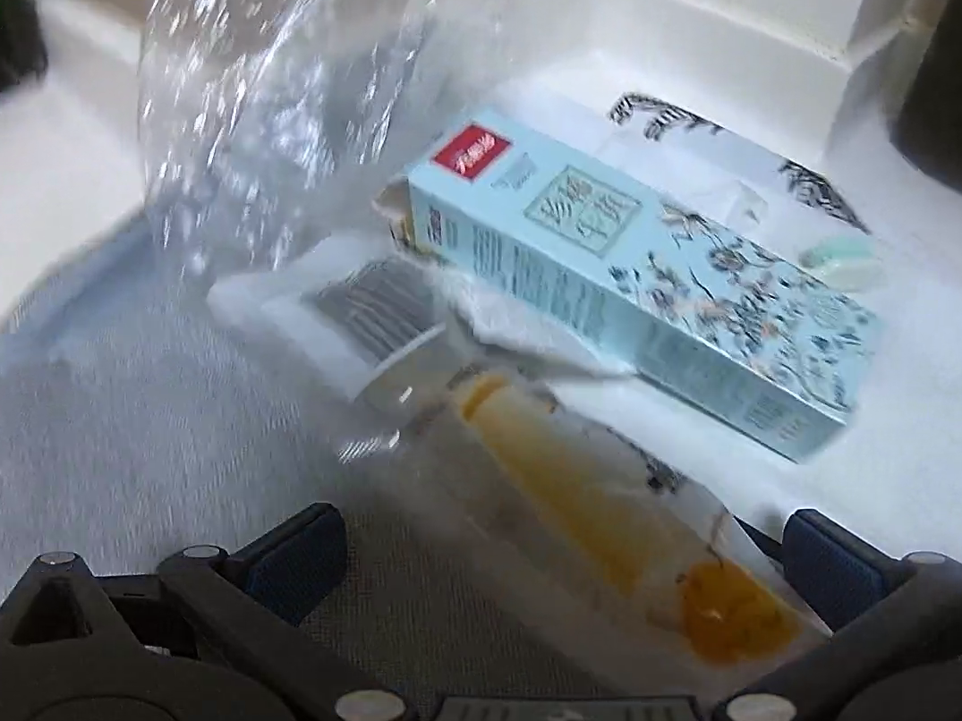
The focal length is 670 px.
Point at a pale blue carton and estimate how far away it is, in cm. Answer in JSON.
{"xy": [643, 275], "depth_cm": 17.3}
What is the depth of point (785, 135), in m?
0.319
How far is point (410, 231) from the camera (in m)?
0.194
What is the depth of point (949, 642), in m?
0.074
